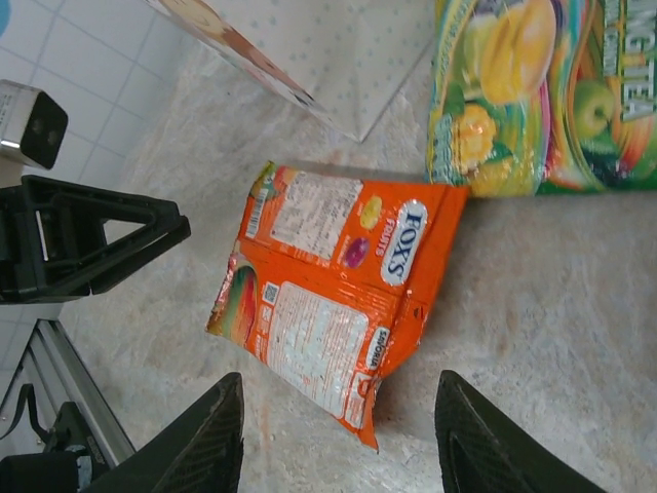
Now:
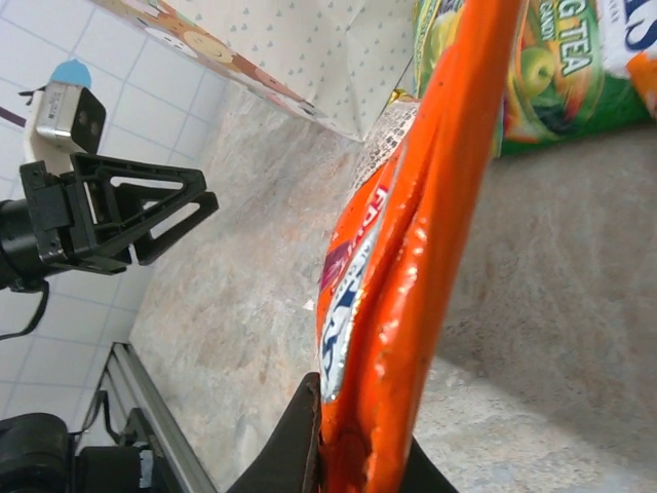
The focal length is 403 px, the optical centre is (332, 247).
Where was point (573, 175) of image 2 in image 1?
[615, 231]
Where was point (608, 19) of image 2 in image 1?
out of view
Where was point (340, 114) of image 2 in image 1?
[340, 109]
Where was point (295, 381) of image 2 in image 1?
[270, 404]
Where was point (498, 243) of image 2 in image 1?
[522, 292]
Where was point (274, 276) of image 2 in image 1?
hidden
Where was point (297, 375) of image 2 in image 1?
[272, 397]
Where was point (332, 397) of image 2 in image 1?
moved
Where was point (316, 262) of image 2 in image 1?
hidden
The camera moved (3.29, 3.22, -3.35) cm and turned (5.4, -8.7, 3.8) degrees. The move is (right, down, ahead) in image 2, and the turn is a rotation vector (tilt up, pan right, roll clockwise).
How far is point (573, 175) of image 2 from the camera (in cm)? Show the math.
Match in image 1: (615, 231)
Lens distortion: small
With the camera's turn undone = (615, 231) rotated by (-5.4, 8.7, -3.8) degrees = (717, 246)
Shift in x = 717 - 573 = 144 px
Pixels from centre = 717 - 332 = 385 px
Depth = (focal length × move right - pixels from centre × move ahead) / shift = (403 × 3.29 - 385 × (-3.35)) / 144 = (1325.87 - (-1289.75)) / 144 = 2615.62 / 144 = 18.2 cm
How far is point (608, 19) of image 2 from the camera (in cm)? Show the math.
Match in image 1: out of view, so can't triangulate
Depth ≈ 17.2 cm
